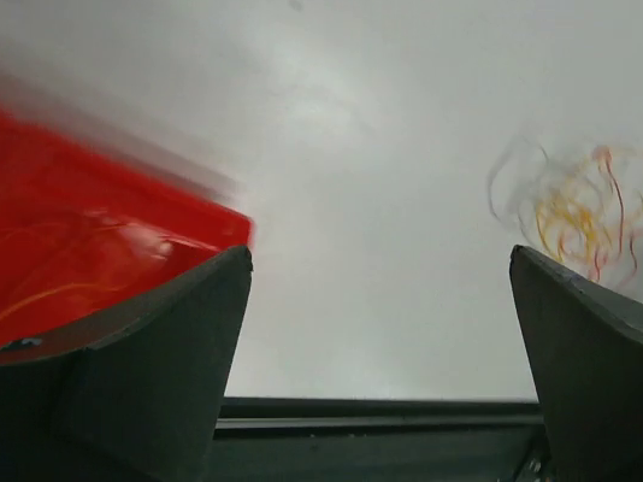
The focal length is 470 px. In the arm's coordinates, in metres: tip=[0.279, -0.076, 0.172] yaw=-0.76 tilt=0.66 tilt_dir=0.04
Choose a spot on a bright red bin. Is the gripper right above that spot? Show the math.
Bright red bin: at (90, 231)
Where the gripper would land: (253, 129)
Gap right in the image ≈ -0.093 m
Gap up in the image ≈ -0.034 m
Image right, in the arm's axes = (cos(yaw), sin(yaw)) = (cos(-0.76), sin(-0.76)) = (0.725, -0.689)
Image up, in the arm's axes = (-sin(yaw), cos(yaw)) = (0.689, 0.725)
Move = gap right · image right + gap up · image up = -0.093 · (0.725, -0.689) + (-0.034) · (0.689, 0.725) = (-0.091, 0.039) m
Goal = tip + move = (0.279, -0.076) + (-0.091, 0.039) = (0.188, -0.037) m
Distance to move = √((-0.091)² + 0.039²) = 0.099 m
Lined up (within 0.02 m)? 0.099 ≥ 0.02, so no
